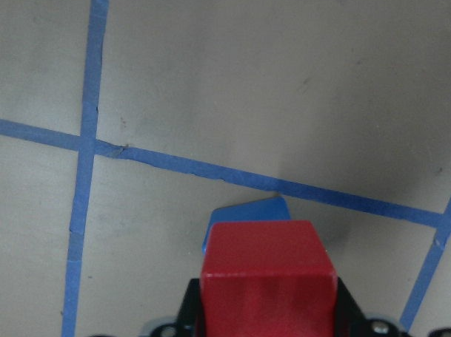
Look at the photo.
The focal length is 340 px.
how should u move the fingers to reach the blue block seen at 272,208 (side, height, depth)
Options: right: 0.8 centimeters; down: 3.0 centimeters; forward: 5.0 centimeters | right: 0.8 centimeters; up: 3.0 centimeters; forward: 5.0 centimeters
Answer: right: 0.8 centimeters; up: 3.0 centimeters; forward: 5.0 centimeters
How far are the gripper fingertips from the red block seen at 269,278?
Options: 8.1 centimeters | 3.9 centimeters | 1.8 centimeters | 17.1 centimeters
Answer: 3.9 centimeters
